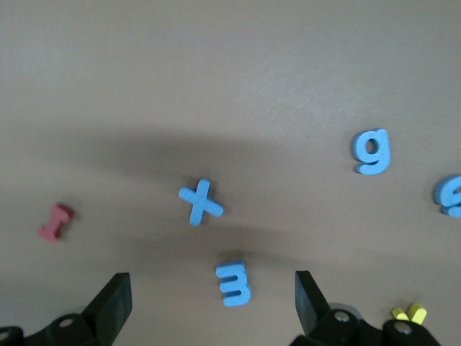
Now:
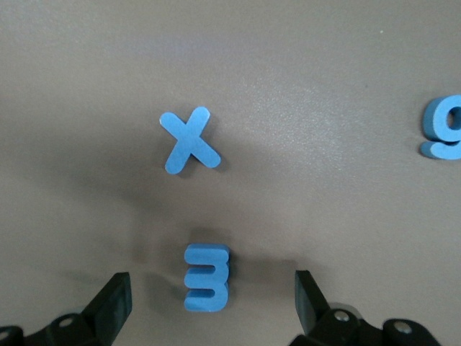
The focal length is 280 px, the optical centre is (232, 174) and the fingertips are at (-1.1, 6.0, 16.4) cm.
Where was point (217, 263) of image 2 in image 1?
[238, 273]
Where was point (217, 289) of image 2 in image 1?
[242, 289]
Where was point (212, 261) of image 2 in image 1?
[235, 272]
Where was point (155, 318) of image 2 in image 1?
[208, 314]
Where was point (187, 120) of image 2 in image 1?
[196, 189]
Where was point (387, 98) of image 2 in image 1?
[323, 139]
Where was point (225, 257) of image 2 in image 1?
[242, 269]
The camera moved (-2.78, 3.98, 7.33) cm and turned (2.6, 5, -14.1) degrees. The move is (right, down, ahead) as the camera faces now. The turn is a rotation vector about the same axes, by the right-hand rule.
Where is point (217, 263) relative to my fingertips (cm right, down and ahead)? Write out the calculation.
In image 1: (238, 273)
Lens distortion: small
Without the rotation = (238, 273) rotated by (-2.6, -5, 14.1) degrees = (187, 283)
Parallax in x = 187 - 217 = -30 px
Pixels from centre = 187 - 232 = -45 px
Depth = (focal length * move right - pixels from centre * move ahead) / parallax = (280 * (-2.78) - (-45) * 7.33) / (-30) = (-778.4 - (-329.85)) / (-30) = -448.55 / (-30) = 15.0 cm
Right of the camera = (x - centre x) * depth / focal length = (217 - 232) * 15.0 / 280 = -0.8 cm
Down from the camera = (y - centre y) * depth / focal length = (263 - 174) * 15.0 / 280 = 4.8 cm
From the fingertips = (right, down, depth) - fingertips = (-0.8, 4.8, 15.0) - (-1.1, 6.0, 16.4) = (0.3, -1.2, -1.4) cm
Between the fingers? maybe
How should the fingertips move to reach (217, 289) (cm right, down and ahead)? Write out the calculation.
In image 1: (242, 289)
Lens distortion: small
Without the rotation = (242, 289) rotated by (-2.6, -5, 14.1) degrees = (187, 301)
Parallax in x = 187 - 217 = -30 px
Pixels from centre = 187 - 232 = -45 px
Depth = (focal length * move right - pixels from centre * move ahead) / parallax = (280 * (-2.78) - (-45) * 7.33) / (-30) = (-778.4 - (-329.85)) / (-30) = -448.55 / (-30) = 15.0 cm
Right of the camera = (x - centre x) * depth / focal length = (217 - 232) * 15.0 / 280 = -0.8 cm
Down from the camera = (y - centre y) * depth / focal length = (289 - 174) * 15.0 / 280 = 6.2 cm
From the fingertips = (right, down, depth) - fingertips = (-0.8, 6.2, 15.0) - (-1.1, 6.0, 16.4) = (0.3, 0.2, -1.4) cm
Between the fingers? yes
